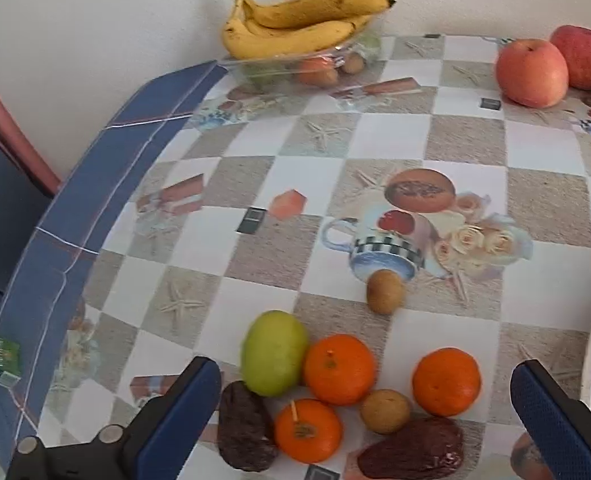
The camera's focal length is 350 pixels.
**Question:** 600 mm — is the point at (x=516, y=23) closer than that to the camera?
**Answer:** Yes.

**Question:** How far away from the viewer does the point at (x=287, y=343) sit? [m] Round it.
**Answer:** It's roughly 0.18 m from the lens.

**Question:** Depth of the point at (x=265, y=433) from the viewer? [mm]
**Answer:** Roughly 167 mm from the viewpoint.

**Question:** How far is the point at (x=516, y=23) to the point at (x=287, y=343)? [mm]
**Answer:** Around 450 mm.

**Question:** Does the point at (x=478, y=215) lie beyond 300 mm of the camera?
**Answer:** No.

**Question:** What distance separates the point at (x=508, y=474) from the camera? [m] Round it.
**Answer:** 0.13 m.

